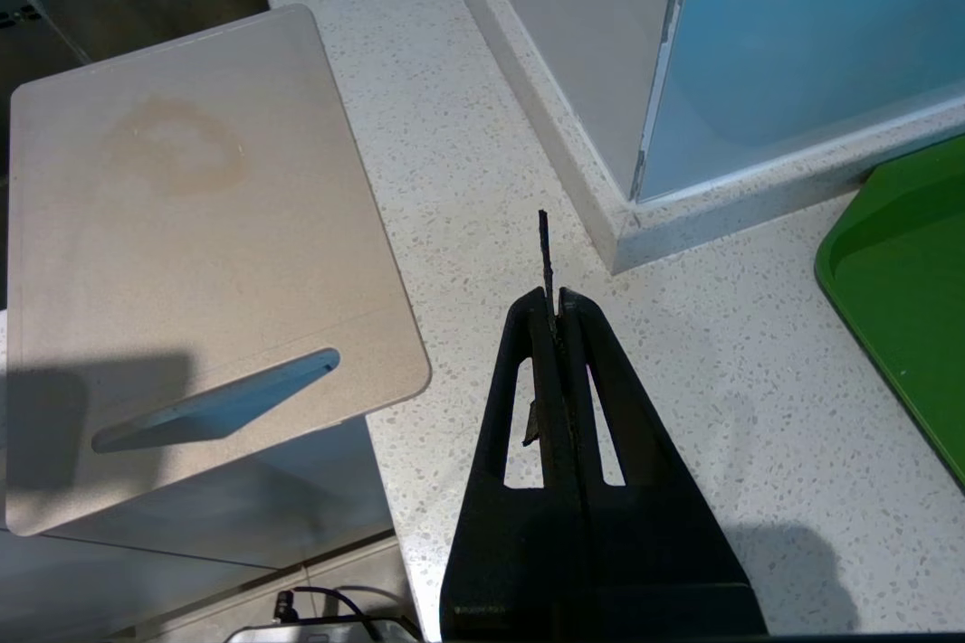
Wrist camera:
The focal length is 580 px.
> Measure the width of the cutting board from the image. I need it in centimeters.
About 24.7 centimetres
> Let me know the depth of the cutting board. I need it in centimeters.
About 39.5 centimetres
